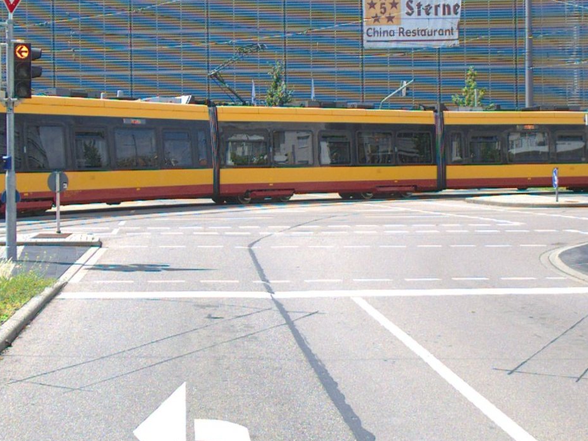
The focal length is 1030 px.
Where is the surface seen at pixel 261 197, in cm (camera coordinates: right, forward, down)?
(-116, 3685, -76)

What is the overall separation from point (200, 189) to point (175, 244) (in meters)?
15.7

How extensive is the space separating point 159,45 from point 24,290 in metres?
61.1

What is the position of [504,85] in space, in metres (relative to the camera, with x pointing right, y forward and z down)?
(14.64, 72.25, -9.00)

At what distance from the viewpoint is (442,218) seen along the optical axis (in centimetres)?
2694

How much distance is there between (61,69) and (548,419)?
6712 cm

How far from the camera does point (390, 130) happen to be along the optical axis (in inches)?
1584

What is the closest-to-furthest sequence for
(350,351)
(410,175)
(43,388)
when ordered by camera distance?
(43,388) → (350,351) → (410,175)

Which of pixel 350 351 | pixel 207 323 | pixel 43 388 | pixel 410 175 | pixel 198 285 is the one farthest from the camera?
pixel 410 175

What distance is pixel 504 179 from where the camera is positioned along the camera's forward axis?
42.9m

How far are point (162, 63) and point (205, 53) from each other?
3.05 meters

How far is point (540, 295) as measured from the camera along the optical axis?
12.5m

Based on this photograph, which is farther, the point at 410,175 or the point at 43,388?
the point at 410,175

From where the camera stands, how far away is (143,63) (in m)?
70.6

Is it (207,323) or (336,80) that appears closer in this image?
(207,323)

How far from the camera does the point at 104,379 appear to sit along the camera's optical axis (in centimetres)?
741

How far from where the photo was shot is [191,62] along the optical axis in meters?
70.8

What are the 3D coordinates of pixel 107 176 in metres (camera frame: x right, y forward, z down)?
(-5.68, 30.90, -1.25)

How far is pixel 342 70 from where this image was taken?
71409 millimetres

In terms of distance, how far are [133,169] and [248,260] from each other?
53.2ft

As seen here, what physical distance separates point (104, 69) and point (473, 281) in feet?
195

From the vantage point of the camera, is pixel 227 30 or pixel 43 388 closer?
pixel 43 388

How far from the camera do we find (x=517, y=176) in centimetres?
4315
